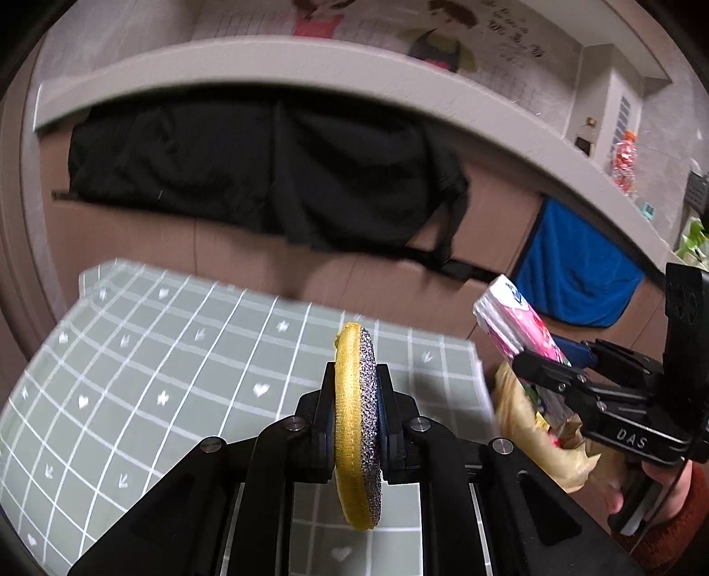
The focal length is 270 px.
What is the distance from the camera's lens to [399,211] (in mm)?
298

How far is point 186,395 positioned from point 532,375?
0.968 feet

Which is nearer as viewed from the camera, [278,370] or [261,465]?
[261,465]

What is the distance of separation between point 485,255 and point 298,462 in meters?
0.349

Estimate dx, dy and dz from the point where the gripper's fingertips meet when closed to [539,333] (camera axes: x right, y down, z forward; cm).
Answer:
(12.0, -1.3, 1.7)

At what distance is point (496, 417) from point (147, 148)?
1.978 ft

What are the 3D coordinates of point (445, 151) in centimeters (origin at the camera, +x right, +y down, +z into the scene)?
(9.6, -15.9, 25.1)

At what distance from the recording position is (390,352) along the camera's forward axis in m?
0.349

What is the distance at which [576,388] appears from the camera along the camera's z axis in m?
0.110

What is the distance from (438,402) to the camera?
29.9cm

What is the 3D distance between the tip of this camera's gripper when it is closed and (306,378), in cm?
17.2

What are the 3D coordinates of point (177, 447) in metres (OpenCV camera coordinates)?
(-0.158, 0.131, 0.176)

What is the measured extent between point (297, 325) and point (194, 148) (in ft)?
0.862

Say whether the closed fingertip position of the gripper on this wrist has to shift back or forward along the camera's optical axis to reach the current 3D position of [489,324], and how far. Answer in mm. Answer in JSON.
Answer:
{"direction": "forward", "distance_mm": 29}

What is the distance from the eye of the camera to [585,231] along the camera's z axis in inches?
11.46

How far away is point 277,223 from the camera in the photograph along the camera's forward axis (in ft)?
0.997

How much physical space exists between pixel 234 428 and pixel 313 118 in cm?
32.1

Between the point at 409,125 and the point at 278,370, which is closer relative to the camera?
the point at 409,125

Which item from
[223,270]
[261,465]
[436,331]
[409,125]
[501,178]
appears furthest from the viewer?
[436,331]

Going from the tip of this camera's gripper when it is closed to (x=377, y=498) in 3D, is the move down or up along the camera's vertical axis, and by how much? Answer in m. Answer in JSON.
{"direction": "down", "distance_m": 0.037}

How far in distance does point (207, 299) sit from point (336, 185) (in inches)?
9.00

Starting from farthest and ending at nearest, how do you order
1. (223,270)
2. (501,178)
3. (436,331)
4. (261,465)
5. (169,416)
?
(436,331) → (223,270) → (501,178) → (169,416) → (261,465)

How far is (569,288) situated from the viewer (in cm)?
34.6

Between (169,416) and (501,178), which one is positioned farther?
(501,178)

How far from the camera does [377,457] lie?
0.078m

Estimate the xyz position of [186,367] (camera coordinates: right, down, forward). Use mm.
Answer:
(-183, 73, 248)

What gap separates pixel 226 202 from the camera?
289 millimetres
